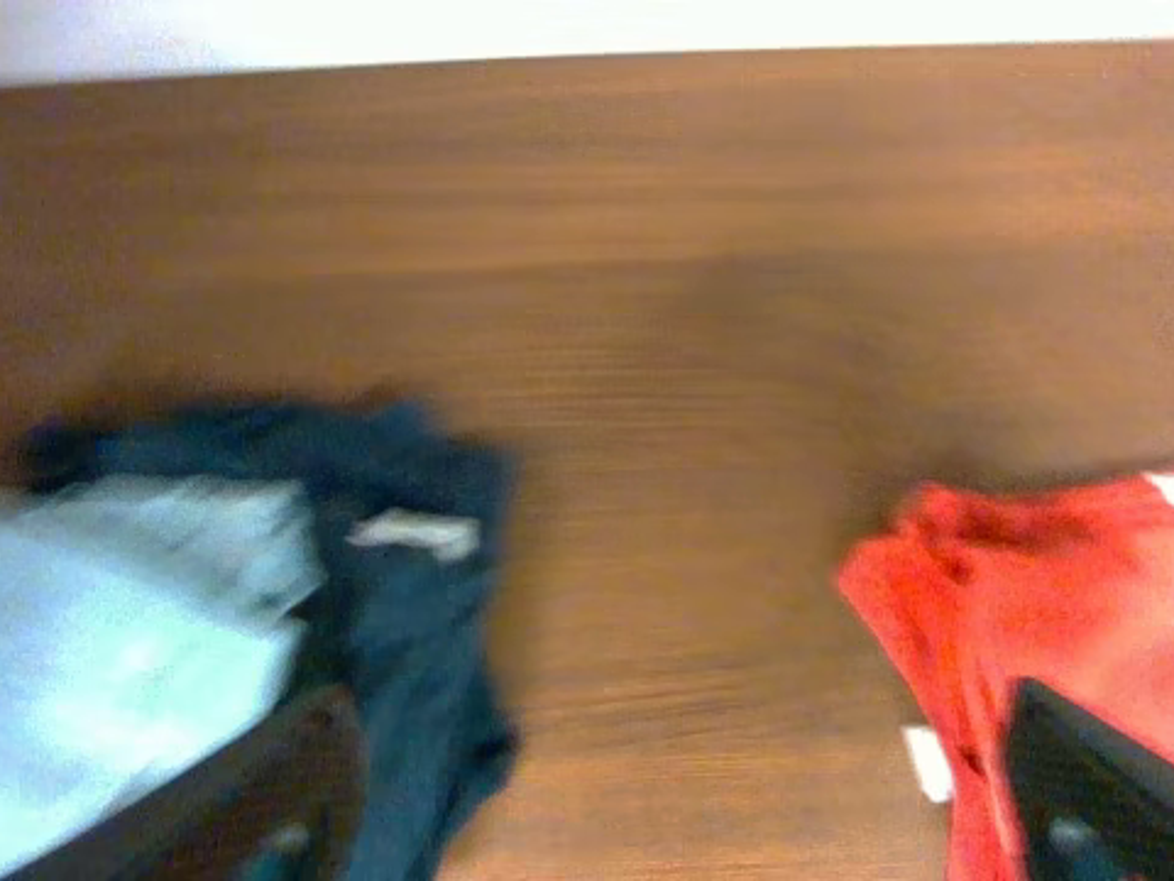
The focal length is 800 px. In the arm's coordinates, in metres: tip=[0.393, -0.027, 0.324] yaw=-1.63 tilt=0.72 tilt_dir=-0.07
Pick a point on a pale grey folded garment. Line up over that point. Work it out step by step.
Pale grey folded garment: at (69, 649)
Going straight down, the gripper lands at: (679, 668)
Error right in the picture ≈ -0.252 m
Error up in the picture ≈ 0.007 m
Picture right, in the arm's axes = (cos(yaw), sin(yaw)) = (cos(-1.63), sin(-1.63)) = (-0.059, -0.998)
Picture up, in the arm's axes = (-sin(yaw), cos(yaw)) = (0.998, -0.059)
Move = error right × picture right + error up × picture up = -0.252 × (-0.059, -0.998) + 0.007 × (0.998, -0.059) = (0.022, 0.251) m
Target = tip + move = (0.393, -0.027) + (0.022, 0.251) = (0.415, 0.224) m
Length of the move = √(0.022² + 0.251²) = 0.252 m
Already lined up (within 0.02 m)? 0.252 ≥ 0.02, so no
